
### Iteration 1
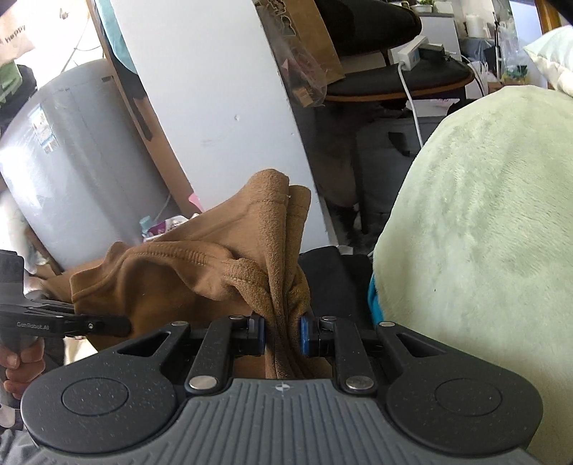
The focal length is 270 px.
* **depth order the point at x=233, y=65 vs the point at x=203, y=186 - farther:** the point at x=203, y=186

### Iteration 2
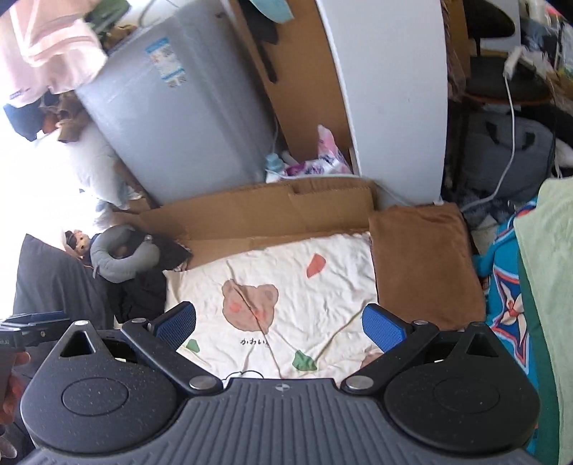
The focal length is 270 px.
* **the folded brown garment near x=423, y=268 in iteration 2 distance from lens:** 22.7 in
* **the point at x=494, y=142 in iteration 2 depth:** 24.1 in
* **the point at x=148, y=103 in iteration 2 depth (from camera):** 24.4 in
